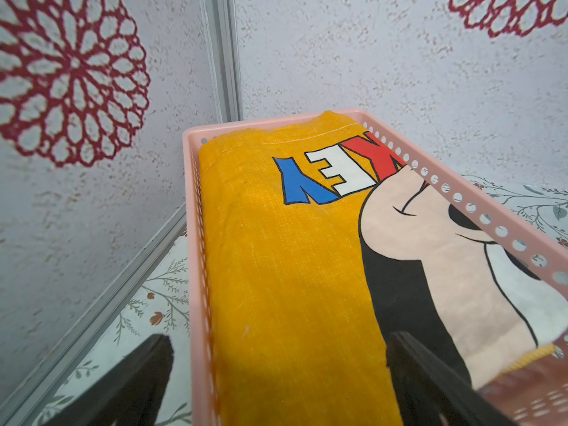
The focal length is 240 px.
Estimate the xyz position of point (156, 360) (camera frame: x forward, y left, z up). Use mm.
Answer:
(82, 44, -47)

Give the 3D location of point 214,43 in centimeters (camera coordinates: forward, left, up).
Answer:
(37.1, 10.8, 24.7)

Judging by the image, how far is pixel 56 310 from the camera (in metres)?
0.23

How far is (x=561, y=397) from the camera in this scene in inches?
5.66

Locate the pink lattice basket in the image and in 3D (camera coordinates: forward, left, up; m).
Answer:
(514, 236), at (0.182, -0.178, -0.017)

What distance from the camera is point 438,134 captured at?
36.8 centimetres

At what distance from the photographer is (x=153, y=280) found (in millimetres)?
235

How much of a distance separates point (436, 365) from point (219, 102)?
0.45m

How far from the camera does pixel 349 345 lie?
0.12 metres

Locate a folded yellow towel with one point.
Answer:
(285, 258)

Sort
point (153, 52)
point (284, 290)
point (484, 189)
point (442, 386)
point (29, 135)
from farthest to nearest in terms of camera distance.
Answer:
point (484, 189) > point (153, 52) > point (29, 135) > point (284, 290) > point (442, 386)

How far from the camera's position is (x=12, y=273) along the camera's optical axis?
0.644ft

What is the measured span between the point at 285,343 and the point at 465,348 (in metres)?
0.09

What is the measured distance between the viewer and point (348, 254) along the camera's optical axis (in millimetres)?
168

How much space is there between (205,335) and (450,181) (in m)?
0.23

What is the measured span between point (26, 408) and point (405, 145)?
0.42 metres

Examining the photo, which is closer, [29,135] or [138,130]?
[29,135]

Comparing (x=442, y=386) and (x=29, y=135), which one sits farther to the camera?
(x=29, y=135)

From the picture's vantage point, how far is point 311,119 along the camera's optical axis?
30.5 centimetres
